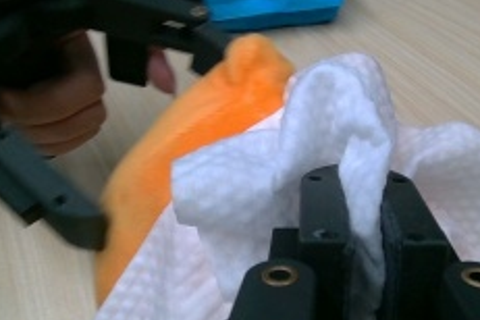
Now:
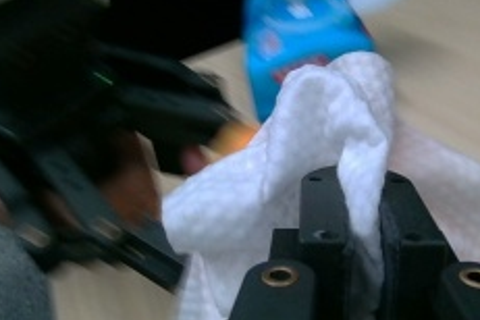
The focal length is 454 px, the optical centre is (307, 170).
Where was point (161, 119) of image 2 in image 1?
moved
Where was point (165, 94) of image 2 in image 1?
moved
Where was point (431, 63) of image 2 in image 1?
out of view
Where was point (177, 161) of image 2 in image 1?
moved
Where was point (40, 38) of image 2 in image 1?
out of view
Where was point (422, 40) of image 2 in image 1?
out of view
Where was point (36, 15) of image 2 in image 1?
out of view
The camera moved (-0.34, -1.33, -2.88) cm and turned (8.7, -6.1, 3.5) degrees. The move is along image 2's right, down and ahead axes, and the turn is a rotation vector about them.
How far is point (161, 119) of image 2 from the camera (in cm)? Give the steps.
Match in image 1: it moved, so can't triangulate
Depth ≈ 19.1 cm
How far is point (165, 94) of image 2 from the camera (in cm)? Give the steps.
Match in image 1: it moved, so can't triangulate
Depth ≈ 20.1 cm
